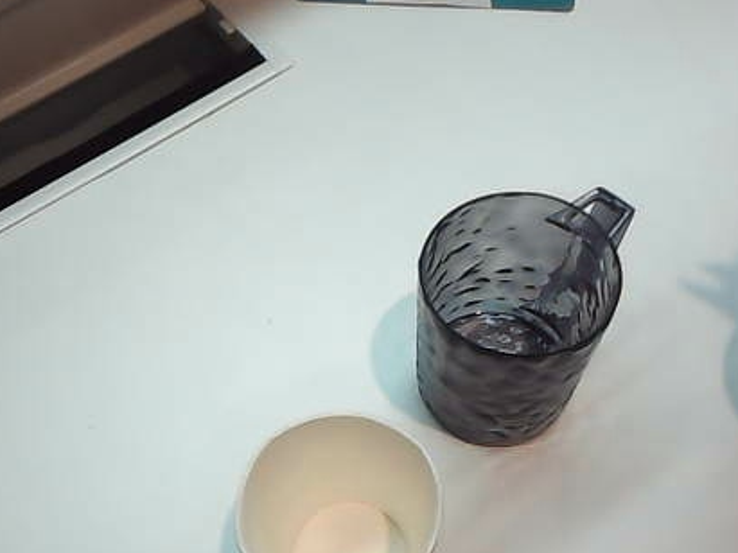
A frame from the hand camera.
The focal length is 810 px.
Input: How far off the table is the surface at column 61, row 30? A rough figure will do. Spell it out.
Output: two centimetres
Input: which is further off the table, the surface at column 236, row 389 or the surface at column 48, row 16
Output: the surface at column 48, row 16
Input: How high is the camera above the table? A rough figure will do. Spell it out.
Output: thirty-seven centimetres
